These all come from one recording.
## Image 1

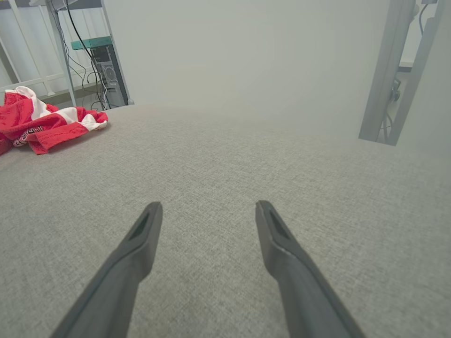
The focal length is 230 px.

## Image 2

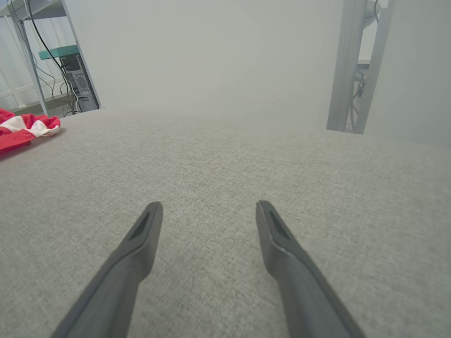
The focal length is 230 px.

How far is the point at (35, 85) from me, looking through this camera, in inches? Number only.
61.8
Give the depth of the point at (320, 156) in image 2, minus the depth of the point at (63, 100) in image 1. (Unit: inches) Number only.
-80.6
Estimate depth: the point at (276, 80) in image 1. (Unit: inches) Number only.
23.5
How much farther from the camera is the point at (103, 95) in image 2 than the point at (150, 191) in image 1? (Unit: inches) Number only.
32.2
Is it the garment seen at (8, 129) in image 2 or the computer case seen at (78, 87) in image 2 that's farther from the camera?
computer case
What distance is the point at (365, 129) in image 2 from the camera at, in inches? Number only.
19.8
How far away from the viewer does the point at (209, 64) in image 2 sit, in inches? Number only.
24.8
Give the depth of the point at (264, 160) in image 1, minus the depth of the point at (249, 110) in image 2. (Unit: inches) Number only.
-16.1
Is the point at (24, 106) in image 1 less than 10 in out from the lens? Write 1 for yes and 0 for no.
0
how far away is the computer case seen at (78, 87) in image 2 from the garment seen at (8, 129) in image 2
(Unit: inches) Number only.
63.6
